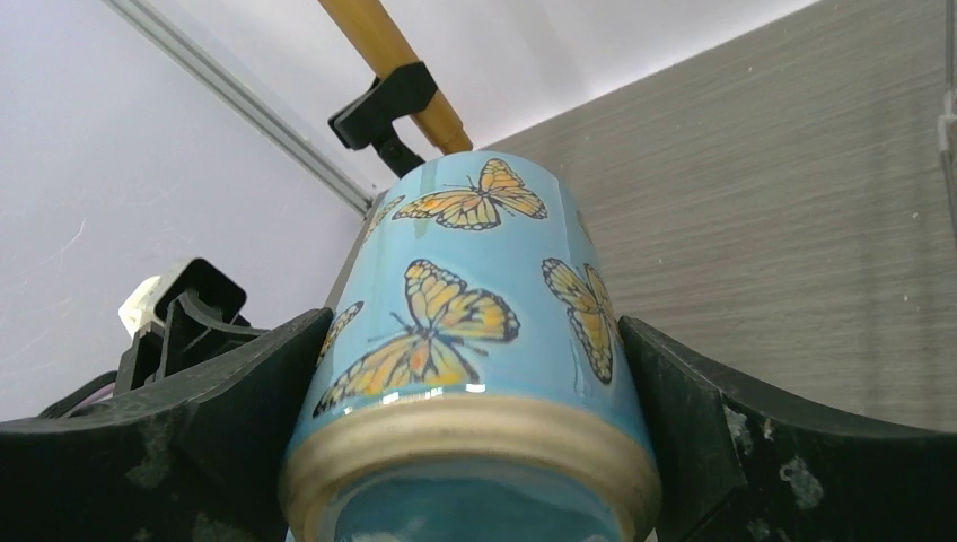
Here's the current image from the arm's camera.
Determine the axial distance between the fingertips and the orange butterfly at pixel (463, 208). Roughly is fine. 0.01 m
